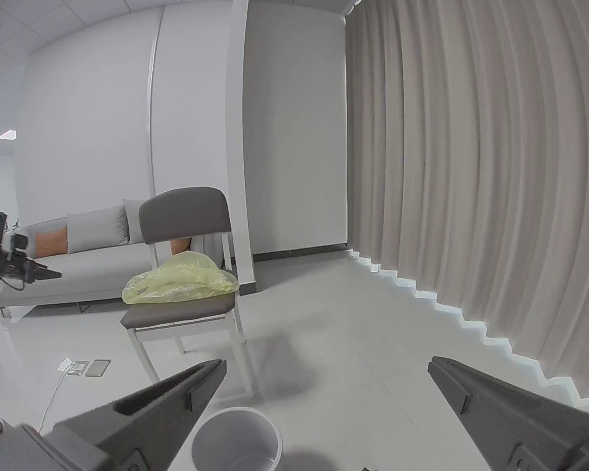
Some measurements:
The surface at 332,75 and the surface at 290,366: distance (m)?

Around 2.723 m

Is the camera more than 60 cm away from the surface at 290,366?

Yes

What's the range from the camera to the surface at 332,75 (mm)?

Around 2148 mm

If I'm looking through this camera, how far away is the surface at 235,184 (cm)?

Around 149.6 cm

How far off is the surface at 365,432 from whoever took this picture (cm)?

Around 54.0 cm

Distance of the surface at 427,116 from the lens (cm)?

Around 115.3 cm

